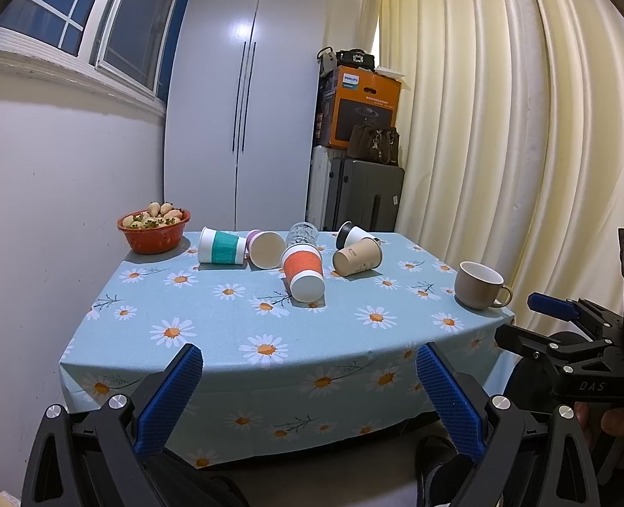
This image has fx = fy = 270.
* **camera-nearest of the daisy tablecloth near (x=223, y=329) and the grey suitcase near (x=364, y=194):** the daisy tablecloth
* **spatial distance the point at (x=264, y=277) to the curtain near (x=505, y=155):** 103.6 centimetres
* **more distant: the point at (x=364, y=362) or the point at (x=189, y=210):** the point at (x=189, y=210)
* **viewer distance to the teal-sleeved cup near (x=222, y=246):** 50.0 centimetres
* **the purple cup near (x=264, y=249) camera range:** 52.0 centimetres
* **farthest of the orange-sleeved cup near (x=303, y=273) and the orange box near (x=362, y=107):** the orange box
